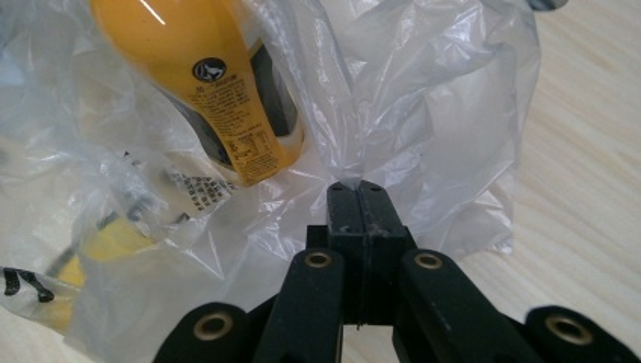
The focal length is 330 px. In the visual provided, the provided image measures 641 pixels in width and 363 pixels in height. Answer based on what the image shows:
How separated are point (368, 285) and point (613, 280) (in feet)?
0.61

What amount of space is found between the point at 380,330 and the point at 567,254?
0.385ft

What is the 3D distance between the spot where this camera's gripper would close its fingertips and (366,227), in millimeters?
31

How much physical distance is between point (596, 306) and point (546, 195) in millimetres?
65

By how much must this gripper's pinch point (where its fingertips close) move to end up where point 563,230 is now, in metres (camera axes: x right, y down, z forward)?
(0.136, 0.023, 0.081)

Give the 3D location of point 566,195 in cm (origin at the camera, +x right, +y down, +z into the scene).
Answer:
(15.2, 0.9, 20.1)

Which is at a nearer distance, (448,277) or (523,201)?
(448,277)

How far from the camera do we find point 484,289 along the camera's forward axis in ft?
0.61

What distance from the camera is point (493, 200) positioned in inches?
7.80

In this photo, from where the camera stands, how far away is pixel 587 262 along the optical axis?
0.613 ft

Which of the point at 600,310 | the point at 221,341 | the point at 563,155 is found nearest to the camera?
the point at 221,341

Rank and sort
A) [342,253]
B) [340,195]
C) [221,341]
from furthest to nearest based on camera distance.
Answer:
[340,195] > [342,253] > [221,341]

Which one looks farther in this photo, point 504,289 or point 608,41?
point 608,41

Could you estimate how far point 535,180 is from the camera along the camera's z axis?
0.20 meters

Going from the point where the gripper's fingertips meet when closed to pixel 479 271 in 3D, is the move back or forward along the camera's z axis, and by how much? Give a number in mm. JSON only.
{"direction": "forward", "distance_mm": 76}

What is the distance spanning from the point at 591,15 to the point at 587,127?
9.9 centimetres

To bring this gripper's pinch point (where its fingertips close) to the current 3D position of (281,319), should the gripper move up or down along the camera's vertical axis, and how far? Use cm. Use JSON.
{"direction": "down", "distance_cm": 1.7}

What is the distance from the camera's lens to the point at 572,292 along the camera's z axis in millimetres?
182

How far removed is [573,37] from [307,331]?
0.30m

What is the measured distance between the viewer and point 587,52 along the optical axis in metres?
0.24

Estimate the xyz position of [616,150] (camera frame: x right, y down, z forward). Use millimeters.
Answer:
(190, -20, 209)

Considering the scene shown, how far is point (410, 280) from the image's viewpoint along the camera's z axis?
6.7cm

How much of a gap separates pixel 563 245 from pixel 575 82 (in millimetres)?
119

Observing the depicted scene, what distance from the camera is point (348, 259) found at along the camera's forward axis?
80 millimetres

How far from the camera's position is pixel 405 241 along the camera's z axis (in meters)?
0.08

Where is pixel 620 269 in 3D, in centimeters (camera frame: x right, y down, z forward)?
(17.0, 5.0, 18.5)
